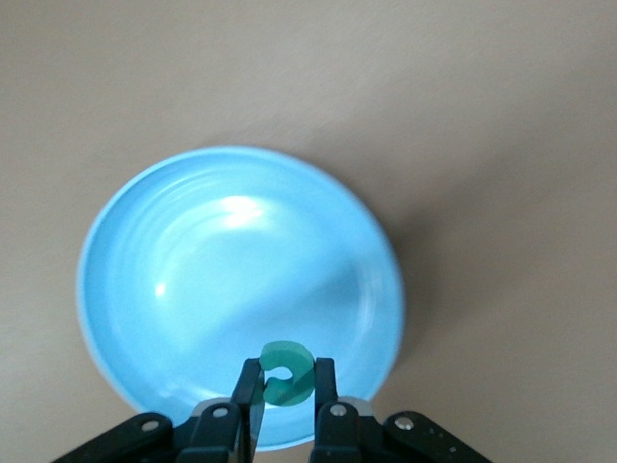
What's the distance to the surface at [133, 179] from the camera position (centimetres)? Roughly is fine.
Roughly 22cm.
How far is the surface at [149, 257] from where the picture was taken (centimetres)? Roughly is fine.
Roughly 25cm from the viewpoint.
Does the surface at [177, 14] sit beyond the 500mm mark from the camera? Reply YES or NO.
NO
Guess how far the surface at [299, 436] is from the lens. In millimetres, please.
It's about 256mm away.
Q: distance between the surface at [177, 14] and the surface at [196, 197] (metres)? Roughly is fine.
0.10m
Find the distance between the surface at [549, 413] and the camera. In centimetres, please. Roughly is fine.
About 26cm from the camera.
